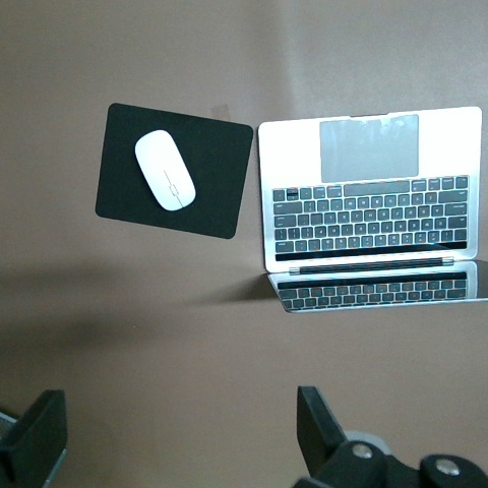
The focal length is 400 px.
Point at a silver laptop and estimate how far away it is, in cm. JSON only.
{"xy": [371, 195], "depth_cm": 55.1}
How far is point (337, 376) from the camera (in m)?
0.598
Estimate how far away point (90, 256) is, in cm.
58.2
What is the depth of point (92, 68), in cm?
54.2
